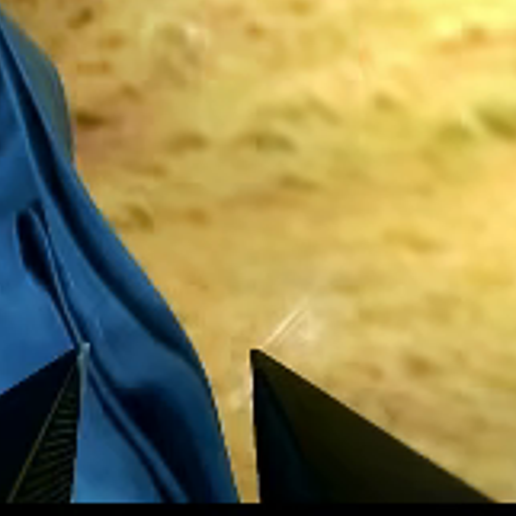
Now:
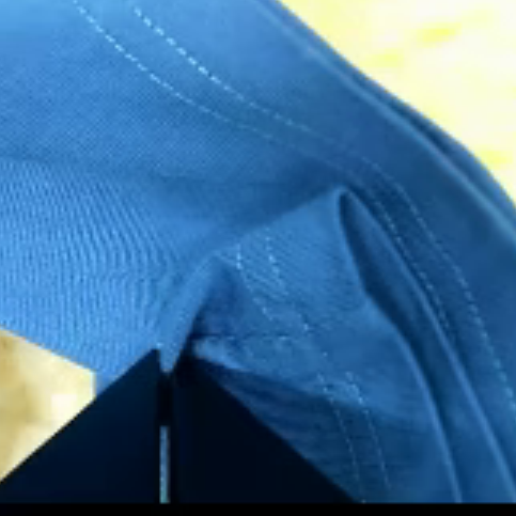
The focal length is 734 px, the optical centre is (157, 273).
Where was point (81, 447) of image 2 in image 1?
on the gripper
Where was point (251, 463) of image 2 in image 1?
on the gripper
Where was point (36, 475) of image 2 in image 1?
on the gripper
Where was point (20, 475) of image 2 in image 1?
on the gripper
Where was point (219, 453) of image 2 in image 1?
on the gripper
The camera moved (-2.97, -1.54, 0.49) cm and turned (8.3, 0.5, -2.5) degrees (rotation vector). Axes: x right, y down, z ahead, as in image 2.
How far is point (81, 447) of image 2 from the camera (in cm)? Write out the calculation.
In image 1: it moves with the camera, so can't triangulate
Depth ≈ 13.9 cm
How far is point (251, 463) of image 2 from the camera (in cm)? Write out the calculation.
In image 1: it moves with the camera, so can't triangulate
Depth ≈ 13.6 cm
